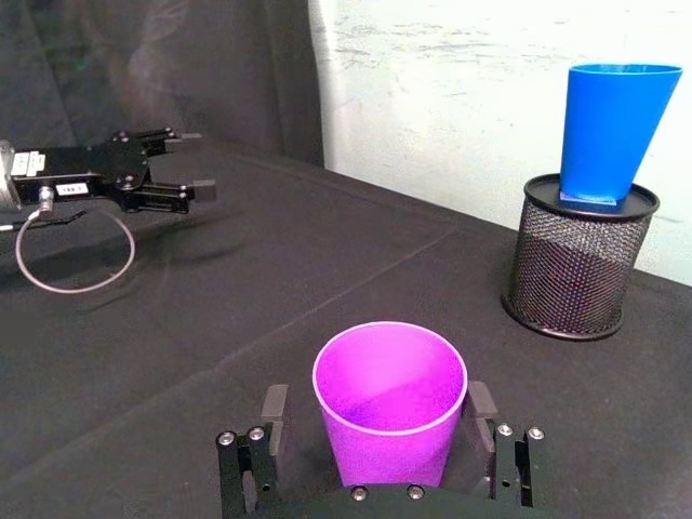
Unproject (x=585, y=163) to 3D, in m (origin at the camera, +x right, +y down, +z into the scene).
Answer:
(0.161, -0.064, 0.282)

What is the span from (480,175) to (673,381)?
0.568 metres

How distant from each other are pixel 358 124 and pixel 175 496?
90.3cm

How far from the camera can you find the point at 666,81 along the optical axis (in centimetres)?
24.4

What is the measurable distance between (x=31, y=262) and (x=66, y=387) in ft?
0.741

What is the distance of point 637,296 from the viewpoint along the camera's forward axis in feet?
1.150

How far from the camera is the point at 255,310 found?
35.6cm

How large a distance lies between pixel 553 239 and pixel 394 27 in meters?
0.691

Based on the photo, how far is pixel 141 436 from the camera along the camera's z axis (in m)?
0.250

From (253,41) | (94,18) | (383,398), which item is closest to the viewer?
(383,398)

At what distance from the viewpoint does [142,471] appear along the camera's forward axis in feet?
0.753

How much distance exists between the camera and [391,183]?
0.978 meters

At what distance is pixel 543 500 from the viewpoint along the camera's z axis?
116 mm

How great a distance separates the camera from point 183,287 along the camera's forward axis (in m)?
0.392

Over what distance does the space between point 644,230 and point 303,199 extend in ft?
1.299

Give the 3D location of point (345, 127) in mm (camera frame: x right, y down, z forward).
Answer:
(1, -324, 1035)

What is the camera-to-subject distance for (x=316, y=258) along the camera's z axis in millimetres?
429

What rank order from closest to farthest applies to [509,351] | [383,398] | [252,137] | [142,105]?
[383,398]
[509,351]
[142,105]
[252,137]

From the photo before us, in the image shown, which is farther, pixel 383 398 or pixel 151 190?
pixel 151 190

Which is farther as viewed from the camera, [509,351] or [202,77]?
[202,77]

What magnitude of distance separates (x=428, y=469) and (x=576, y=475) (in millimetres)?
100

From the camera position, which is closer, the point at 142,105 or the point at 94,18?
the point at 94,18

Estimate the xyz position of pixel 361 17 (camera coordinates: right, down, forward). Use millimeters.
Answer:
(34, -502, 875)
